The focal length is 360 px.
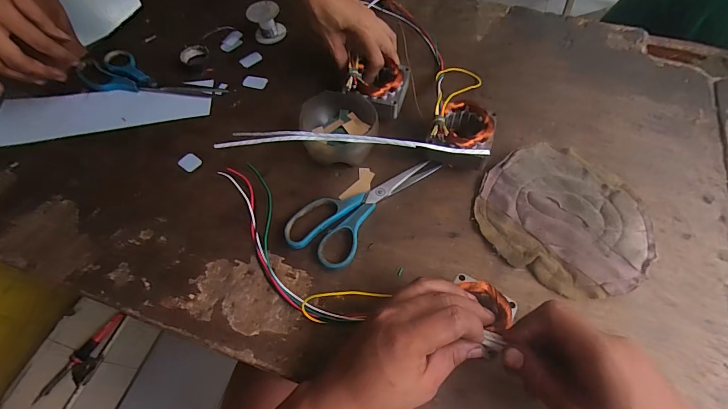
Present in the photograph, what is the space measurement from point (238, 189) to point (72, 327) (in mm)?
752

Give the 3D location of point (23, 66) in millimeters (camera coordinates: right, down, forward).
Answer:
(-384, -155, 410)

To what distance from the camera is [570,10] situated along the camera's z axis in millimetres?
1469

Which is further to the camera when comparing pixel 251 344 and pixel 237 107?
pixel 237 107

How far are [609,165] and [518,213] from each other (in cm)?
14.3

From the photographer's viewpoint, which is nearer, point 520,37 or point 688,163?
point 688,163

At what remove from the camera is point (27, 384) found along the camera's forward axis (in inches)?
31.71

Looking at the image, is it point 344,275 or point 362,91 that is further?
point 362,91

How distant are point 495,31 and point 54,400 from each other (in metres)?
1.146

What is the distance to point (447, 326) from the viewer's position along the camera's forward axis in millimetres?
259

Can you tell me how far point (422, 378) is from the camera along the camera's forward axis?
10.76 inches

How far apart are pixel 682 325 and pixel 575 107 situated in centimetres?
28.9

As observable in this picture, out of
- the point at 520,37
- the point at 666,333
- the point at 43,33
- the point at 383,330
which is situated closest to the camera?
the point at 383,330

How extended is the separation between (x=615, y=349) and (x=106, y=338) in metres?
0.973

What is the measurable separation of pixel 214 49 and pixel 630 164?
1.975 ft

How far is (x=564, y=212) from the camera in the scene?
403 millimetres

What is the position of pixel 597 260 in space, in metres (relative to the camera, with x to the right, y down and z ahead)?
(0.242, 0.058, 0.377)

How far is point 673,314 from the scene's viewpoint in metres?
0.355

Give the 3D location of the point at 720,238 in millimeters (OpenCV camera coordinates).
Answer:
(387, 37, 396)

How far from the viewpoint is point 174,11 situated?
2.077ft

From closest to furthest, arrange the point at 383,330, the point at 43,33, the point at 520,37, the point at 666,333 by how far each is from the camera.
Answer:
1. the point at 383,330
2. the point at 666,333
3. the point at 43,33
4. the point at 520,37

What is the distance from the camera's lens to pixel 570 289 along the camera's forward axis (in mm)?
365

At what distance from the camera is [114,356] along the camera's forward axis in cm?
85.1
